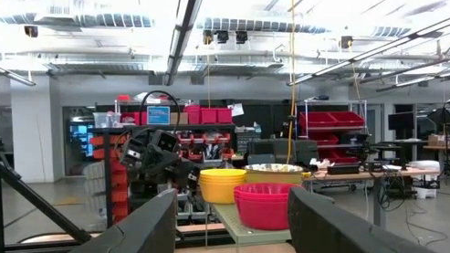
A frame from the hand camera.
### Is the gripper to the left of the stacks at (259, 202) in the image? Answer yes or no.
Yes.

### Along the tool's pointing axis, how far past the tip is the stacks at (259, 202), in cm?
Approximately 29.8 cm.

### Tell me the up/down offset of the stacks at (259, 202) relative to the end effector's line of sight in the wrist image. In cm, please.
Moving 17.9 cm down aligns it.

